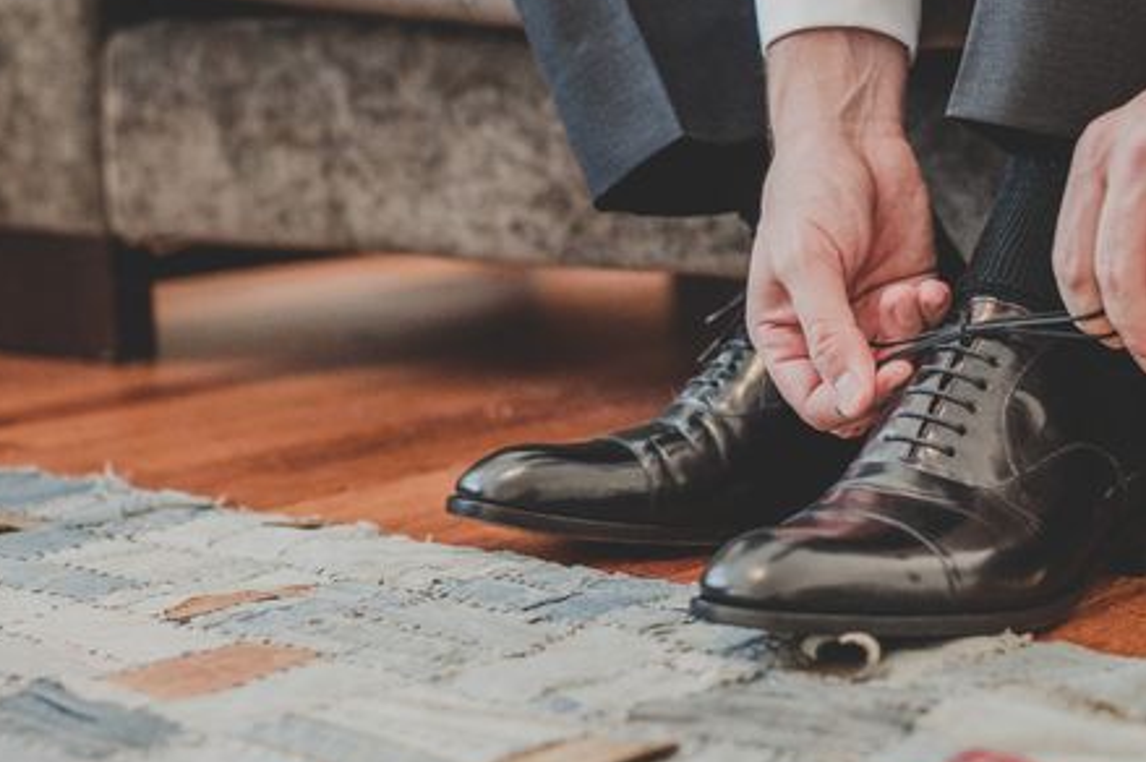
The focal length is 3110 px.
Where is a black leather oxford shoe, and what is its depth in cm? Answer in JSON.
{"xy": [977, 494], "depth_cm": 144.2}
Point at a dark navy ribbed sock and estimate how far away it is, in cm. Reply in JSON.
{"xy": [1022, 233], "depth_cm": 150.5}
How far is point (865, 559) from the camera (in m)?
1.384
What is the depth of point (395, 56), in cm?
222.7
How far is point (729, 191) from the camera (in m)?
1.737
